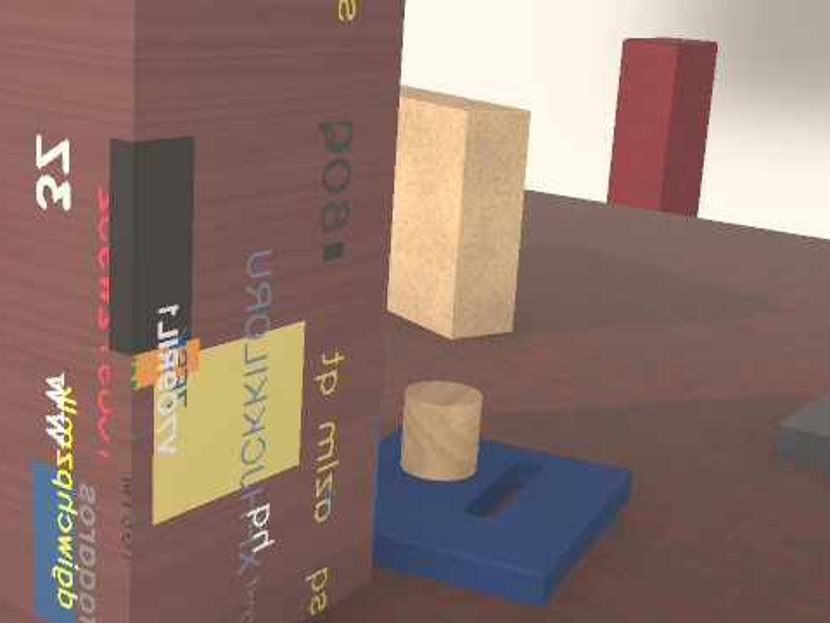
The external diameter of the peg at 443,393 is 3.1 centimeters.
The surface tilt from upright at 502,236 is 0 deg.
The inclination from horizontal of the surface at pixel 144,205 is 90 deg.
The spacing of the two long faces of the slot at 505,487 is 1.2 centimeters.
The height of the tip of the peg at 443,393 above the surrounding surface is 3.1 centimeters.
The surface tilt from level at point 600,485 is 0 deg.
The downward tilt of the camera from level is 15 deg.
